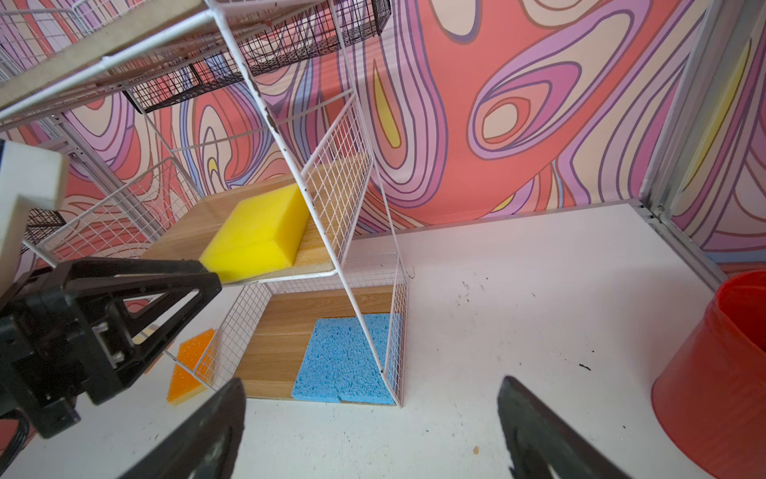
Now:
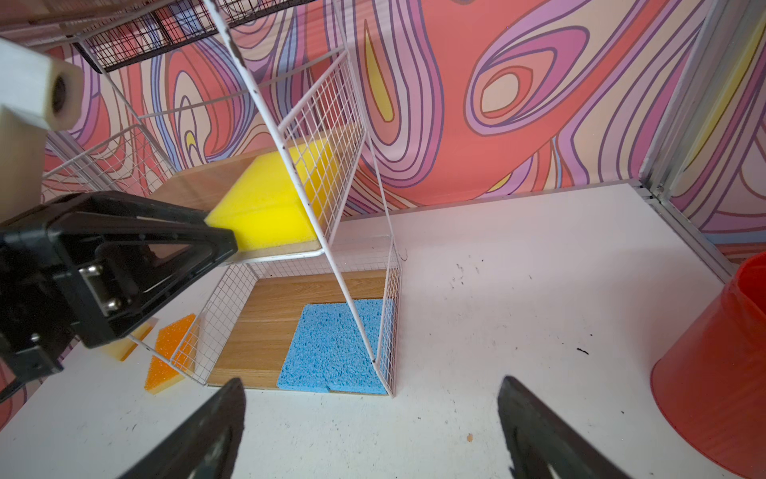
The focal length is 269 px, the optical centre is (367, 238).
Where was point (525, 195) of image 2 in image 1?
[528, 215]
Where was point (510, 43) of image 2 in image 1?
[507, 77]
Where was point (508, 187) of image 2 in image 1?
[512, 207]
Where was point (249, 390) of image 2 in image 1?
[264, 400]
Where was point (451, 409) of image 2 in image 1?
[457, 422]
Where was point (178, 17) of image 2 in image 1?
[210, 64]
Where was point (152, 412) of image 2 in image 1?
[173, 422]
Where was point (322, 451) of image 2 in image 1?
[335, 461]
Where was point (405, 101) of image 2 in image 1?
[411, 129]
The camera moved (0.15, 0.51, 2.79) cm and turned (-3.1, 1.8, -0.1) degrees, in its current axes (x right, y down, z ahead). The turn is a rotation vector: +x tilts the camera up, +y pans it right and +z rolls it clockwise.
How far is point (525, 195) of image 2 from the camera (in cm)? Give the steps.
Same point in image 1: (528, 215)
Lens distortion: small
With the camera's turn undone = (528, 215) rotated by (3.1, -1.8, 0.1) degrees = (518, 201)
Disparity in x = 518 − 525 = -7 px, too small to triangulate
Depth ≈ 53.1 cm
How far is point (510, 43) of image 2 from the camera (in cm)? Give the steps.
Same point in image 1: (507, 77)
Lens distortion: small, but non-square pixels can throw off triangulation
Depth ≈ 40.9 cm
